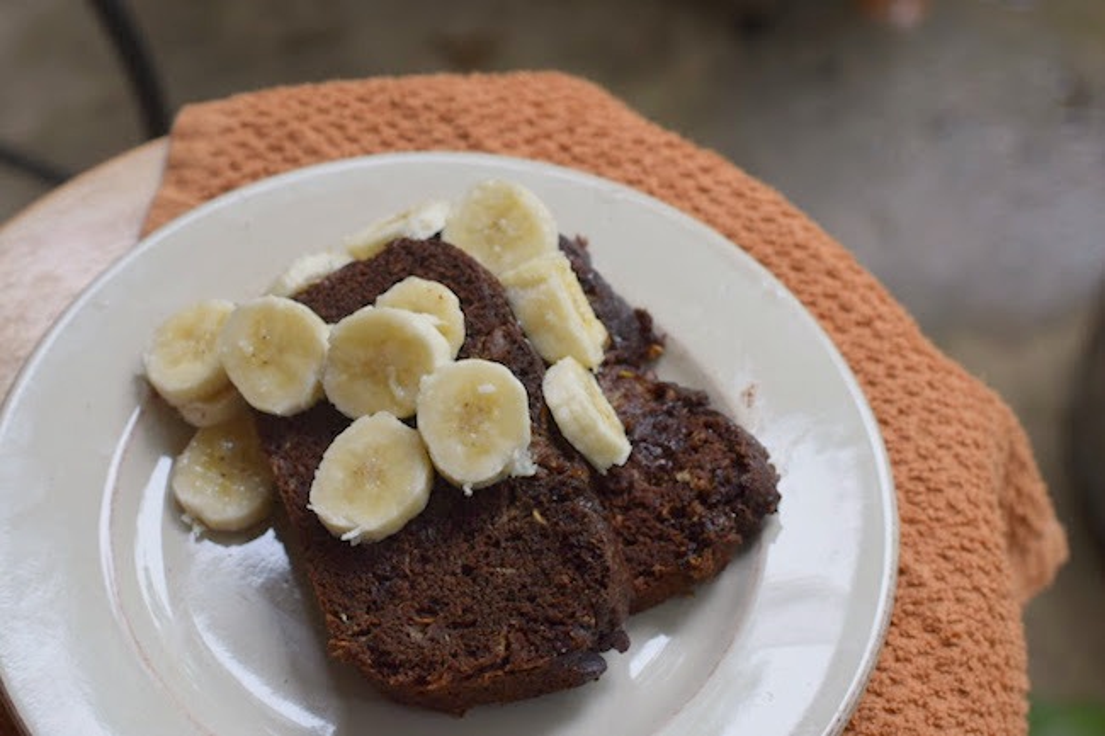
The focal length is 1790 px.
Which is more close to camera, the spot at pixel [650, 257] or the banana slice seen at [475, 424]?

the banana slice seen at [475, 424]

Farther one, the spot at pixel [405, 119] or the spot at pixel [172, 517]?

the spot at pixel [405, 119]

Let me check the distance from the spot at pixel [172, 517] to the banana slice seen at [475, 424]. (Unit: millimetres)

around 87 millimeters

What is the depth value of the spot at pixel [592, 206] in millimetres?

around 513 millimeters

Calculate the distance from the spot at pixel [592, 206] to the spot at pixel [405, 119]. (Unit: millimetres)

around 87 millimeters

